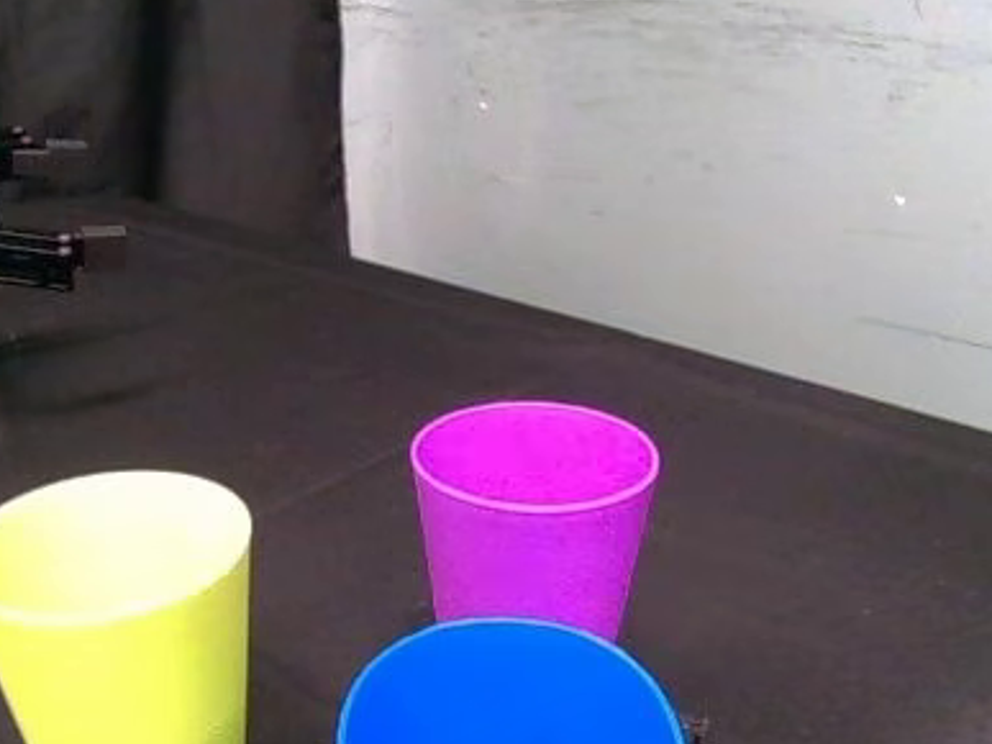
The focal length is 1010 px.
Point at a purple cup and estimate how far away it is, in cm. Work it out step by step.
Location: (531, 560)
Endpoints: (420, 501), (644, 528)
Size in pixels = sqrt((644 - 420)^2 + (528 - 501)^2) = 226 px
Physical size: about 5.6 cm
Depth = focal length * physical size / size in pixels = 1010 * 5.6 / 226 = 25.0 cm
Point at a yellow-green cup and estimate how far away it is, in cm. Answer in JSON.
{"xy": [101, 586], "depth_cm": 25.0}
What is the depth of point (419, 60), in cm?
97.4
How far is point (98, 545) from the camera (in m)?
0.247
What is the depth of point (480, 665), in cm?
18.3
